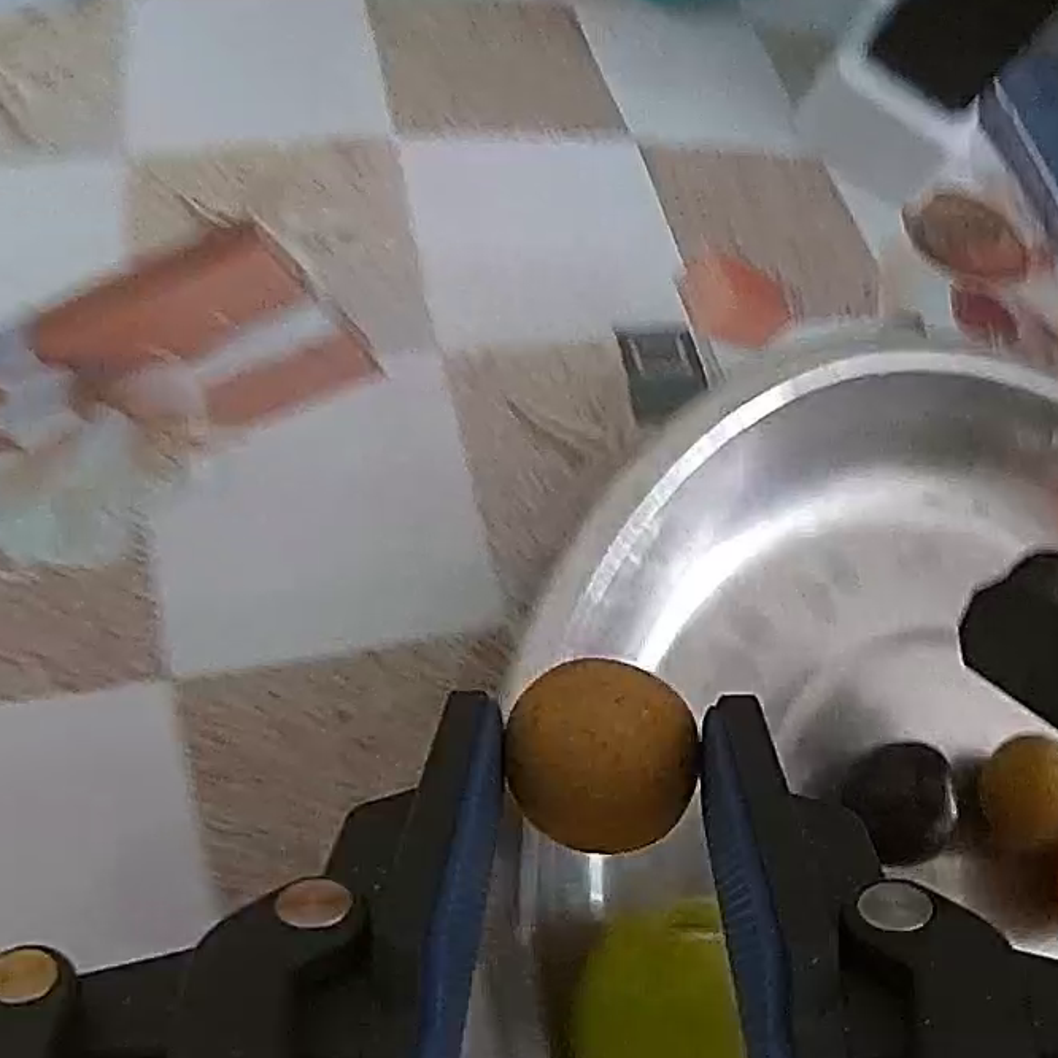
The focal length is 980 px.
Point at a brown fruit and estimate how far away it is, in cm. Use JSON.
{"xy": [599, 752], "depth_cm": 11.5}
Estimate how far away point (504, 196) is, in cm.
23.2
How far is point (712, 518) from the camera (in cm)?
19.5
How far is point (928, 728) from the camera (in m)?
0.209
